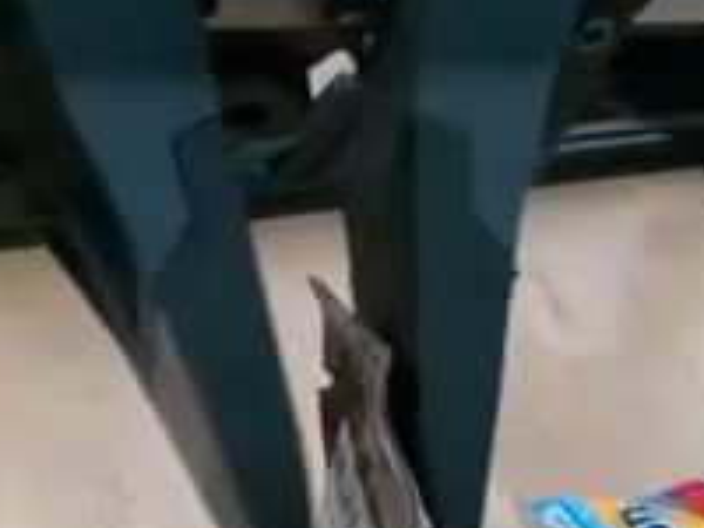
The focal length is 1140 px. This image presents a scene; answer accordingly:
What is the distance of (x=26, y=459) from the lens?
0.424 metres

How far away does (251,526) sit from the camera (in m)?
0.110

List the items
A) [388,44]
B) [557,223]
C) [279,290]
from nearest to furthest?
[388,44] → [279,290] → [557,223]

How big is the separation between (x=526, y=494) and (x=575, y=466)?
2.6cm

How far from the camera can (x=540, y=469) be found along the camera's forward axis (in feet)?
1.434

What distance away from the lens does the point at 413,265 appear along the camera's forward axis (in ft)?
0.408

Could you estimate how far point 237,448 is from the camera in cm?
11.2

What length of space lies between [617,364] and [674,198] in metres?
0.138

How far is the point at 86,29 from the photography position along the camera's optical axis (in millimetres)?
122

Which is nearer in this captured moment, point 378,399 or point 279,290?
point 378,399

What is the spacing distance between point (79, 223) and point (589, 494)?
323 millimetres

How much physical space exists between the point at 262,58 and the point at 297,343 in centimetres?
33.1

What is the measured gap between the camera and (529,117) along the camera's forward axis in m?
0.133

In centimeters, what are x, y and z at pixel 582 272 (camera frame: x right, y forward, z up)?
(10.6, 54.0, -0.5)

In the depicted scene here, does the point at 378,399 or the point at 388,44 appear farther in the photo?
the point at 388,44

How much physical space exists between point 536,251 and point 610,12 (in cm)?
40.8

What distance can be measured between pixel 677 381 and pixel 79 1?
1.324 ft

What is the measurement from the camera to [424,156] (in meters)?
0.128

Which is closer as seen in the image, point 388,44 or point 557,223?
point 388,44

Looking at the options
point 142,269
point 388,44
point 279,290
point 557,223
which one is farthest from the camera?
point 557,223

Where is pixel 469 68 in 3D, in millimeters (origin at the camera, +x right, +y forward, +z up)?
(13, 133, 22)

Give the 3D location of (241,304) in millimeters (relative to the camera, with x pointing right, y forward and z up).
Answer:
(-12, 117, -4)

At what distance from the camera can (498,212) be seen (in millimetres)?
128
